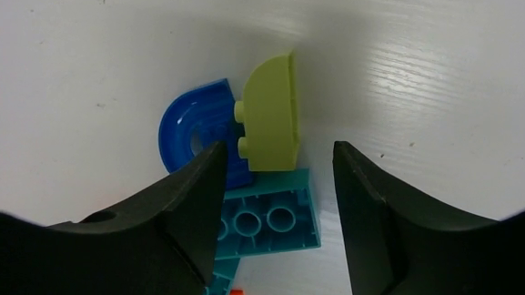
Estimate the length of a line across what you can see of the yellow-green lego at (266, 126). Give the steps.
Physical size ≈ 4.6 cm
Edge pixels: (262, 64), (270, 170)
Size in the image = sqrt((270 - 262)^2 + (170 - 64)^2) = 106 px
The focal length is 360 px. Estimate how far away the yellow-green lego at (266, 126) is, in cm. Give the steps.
Depth = focal length * physical size / size in the image = 360 * 4.6 / 106 = 15.6 cm
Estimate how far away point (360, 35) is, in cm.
16.2
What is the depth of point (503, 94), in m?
0.161
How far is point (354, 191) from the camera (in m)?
0.105
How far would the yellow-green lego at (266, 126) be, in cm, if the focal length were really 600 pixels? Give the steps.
Depth = focal length * physical size / size in the image = 600 * 4.6 / 106 = 26.0 cm
